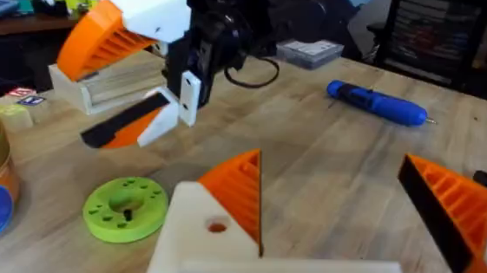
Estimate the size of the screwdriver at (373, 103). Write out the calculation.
Real size: about 24.3 cm
Opposite edges: (326, 89), (435, 121)
Apparent size = sqrt((435 - 326)^2 + (121 - 89)^2) = 114 px
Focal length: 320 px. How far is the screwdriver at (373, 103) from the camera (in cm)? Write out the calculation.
Distance = focal length * real size / apparent size = 320 * 24.3 / 114 = 68.2 cm
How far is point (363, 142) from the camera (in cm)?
57.7
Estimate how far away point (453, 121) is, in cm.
69.6
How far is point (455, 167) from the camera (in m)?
0.545
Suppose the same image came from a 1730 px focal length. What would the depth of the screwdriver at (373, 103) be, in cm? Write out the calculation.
Distance = focal length * real size / apparent size = 1730 * 24.3 / 114 = 368.8 cm
